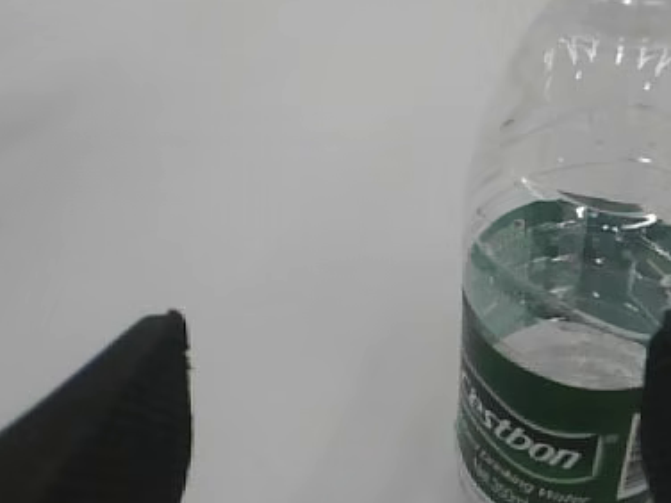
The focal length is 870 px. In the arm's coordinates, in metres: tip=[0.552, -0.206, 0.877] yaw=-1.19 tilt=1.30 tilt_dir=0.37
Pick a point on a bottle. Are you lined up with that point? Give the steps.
Bottle: pixel (602, 211)
Going straight down, the gripper lands: below the picture
Gap right in the picture ≈ 0.038 m
Gap up in the picture ≈ 0.043 m
Picture right, in the arm's axes = (cos(yaw), sin(yaw)) = (cos(-1.19), sin(-1.19)) = (0.372, -0.928)
Picture up, in the arm's axes = (-sin(yaw), cos(yaw)) = (0.928, 0.372)
Move = gap right × picture right + gap up × picture up = 0.038 × (0.372, -0.928) + 0.043 × (0.928, 0.372) = (0.054, -0.019) m
Target = tip + move = (0.552, -0.206) + (0.054, -0.019) = (0.606, -0.225) m
Length of the move = √(0.054² + (-0.019)²) = 0.057 m
Lined up (within 0.02 m)? 0.057 ≥ 0.02, so no
